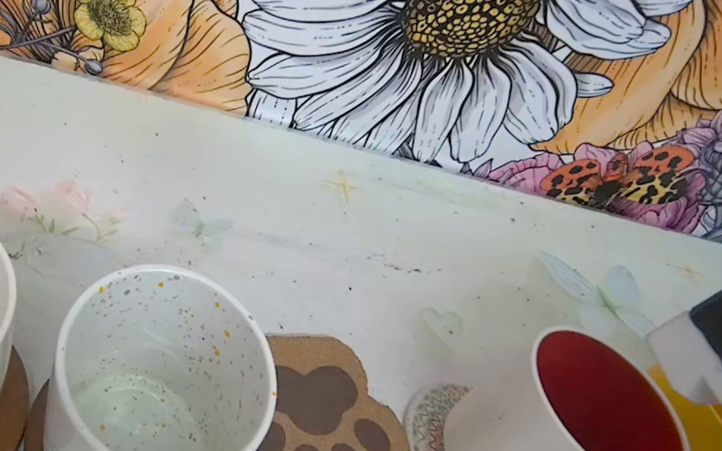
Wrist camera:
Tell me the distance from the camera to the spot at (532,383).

320 mm

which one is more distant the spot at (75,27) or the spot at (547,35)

the spot at (547,35)

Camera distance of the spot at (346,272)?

453 mm

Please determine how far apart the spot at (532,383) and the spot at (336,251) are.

184 mm

